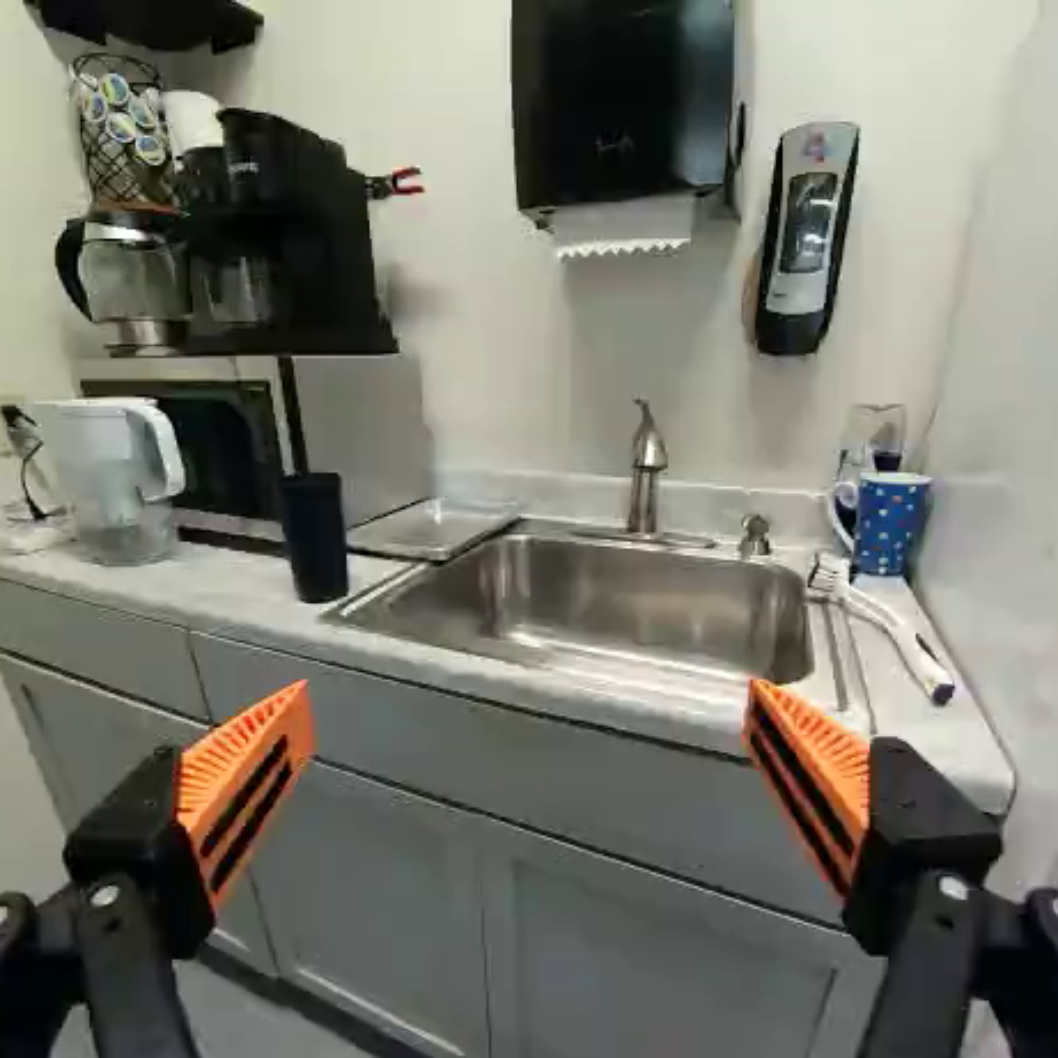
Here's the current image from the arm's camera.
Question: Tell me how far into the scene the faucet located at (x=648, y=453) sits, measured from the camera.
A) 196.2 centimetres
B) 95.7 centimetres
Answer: B

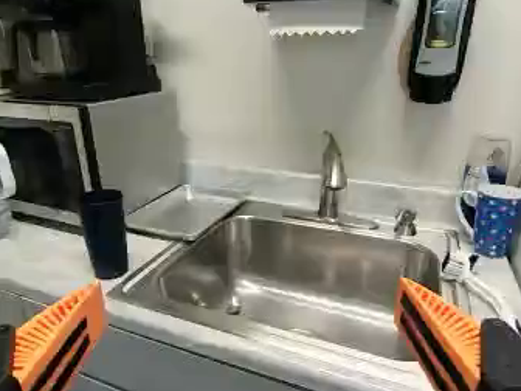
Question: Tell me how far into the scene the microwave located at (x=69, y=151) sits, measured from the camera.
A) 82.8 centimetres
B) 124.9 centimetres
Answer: A

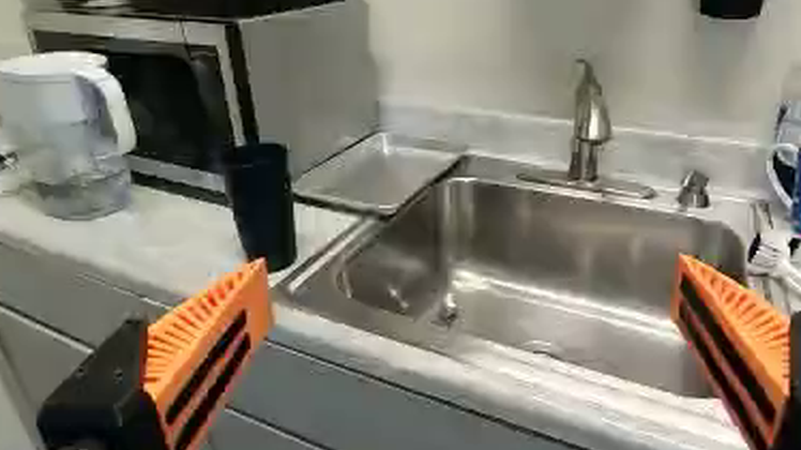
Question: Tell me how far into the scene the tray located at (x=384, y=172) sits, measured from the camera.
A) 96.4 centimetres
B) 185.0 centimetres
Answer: A

